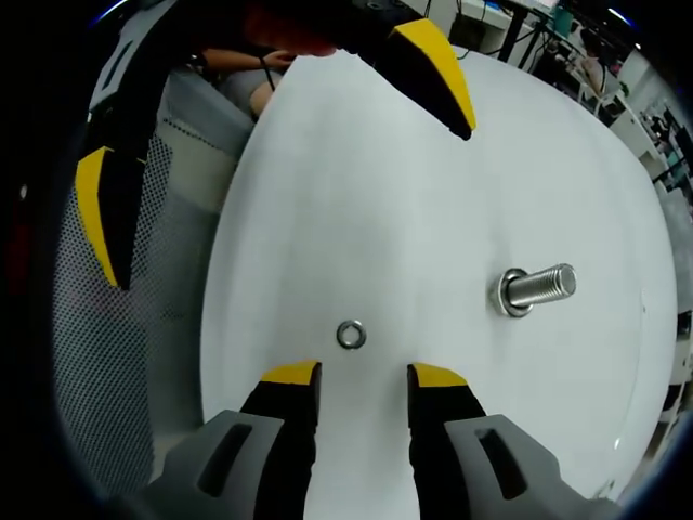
(1) is the camera less than 8 centimetres away from the spot at pixel (212, 365)
Return a boolean.
Solution: False
(2) in the picture how much farther away the spot at pixel (326, 355) is than the spot at pixel (508, 434)
Solution: 9.9 centimetres
(3) Determine the additional camera distance of the spot at pixel (521, 174) over the spot at pixel (239, 328).
Solution: 2.6 centimetres
(4) How far from the camera would you say the spot at pixel (511, 232) is?
Solution: 15.6 centimetres
(5) Please determine how far apart the spot at pixel (309, 147) and the spot at pixel (511, 232) are.
Solution: 18.6 centimetres
(6) How far does the camera sit from the spot at pixel (309, 147)?
Solution: 18.1 centimetres
